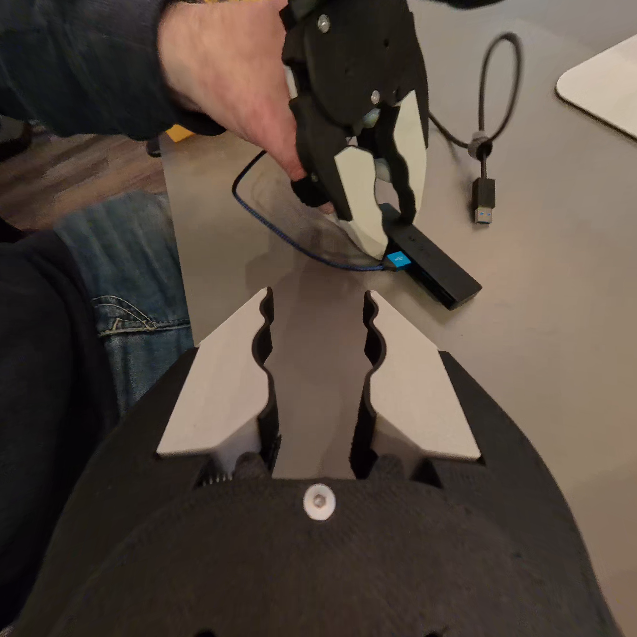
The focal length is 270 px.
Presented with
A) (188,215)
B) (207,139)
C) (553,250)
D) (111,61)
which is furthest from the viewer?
(207,139)

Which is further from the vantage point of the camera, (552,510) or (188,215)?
(188,215)

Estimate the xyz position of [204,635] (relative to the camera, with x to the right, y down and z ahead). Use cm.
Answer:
(-1.6, 4.4, 3.7)

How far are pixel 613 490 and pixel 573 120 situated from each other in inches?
11.69

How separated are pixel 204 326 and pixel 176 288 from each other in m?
0.110

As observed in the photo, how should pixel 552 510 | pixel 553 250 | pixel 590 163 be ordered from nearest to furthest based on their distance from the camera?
pixel 552 510, pixel 553 250, pixel 590 163

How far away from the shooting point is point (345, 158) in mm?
158

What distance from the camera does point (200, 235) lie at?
29.4 cm

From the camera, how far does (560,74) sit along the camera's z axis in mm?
266

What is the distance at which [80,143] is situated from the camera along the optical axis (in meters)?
1.970

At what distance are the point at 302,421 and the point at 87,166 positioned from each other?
2520mm

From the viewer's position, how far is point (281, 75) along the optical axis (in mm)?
148

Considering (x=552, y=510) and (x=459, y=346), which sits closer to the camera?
(x=552, y=510)

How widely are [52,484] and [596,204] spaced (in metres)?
0.448

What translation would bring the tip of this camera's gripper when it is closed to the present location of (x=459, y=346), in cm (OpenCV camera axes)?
(10.0, 3.5, 3.7)

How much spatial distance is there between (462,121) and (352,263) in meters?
0.195

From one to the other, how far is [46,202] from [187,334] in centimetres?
232.8

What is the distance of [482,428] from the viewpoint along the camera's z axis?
0.067 m

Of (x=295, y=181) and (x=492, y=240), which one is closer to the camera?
(x=295, y=181)

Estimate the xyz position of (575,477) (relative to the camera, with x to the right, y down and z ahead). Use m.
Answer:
(0.143, 0.088, 0.149)

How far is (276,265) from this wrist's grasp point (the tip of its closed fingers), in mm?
115

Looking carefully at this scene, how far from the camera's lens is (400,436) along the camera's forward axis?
6.5 centimetres

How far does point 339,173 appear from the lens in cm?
16.0

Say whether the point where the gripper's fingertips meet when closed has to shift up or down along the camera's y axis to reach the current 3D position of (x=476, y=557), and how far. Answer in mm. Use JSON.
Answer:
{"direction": "down", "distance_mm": 54}

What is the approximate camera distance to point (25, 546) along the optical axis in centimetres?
17.1

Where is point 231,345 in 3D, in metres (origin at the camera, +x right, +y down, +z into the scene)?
(-0.030, 0.009, 0.093)

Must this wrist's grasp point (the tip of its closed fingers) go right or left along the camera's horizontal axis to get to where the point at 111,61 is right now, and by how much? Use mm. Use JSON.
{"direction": "left", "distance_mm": 127}
